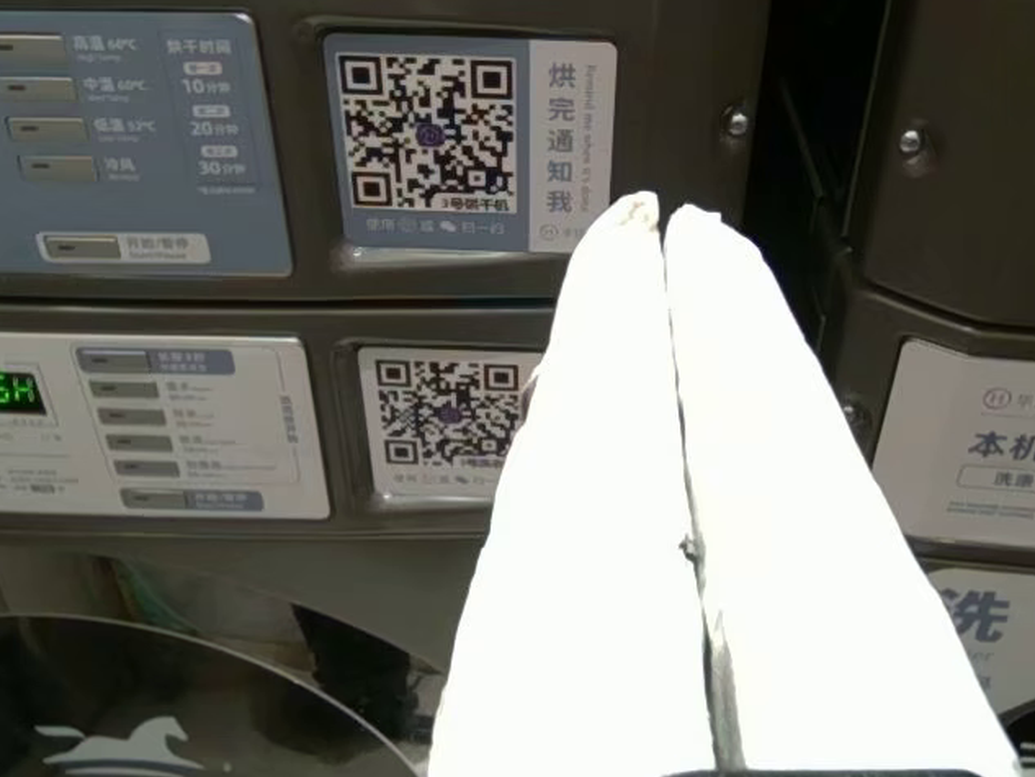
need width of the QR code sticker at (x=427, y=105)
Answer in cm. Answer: 6.2
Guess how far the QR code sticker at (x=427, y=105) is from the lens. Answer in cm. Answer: 37.8
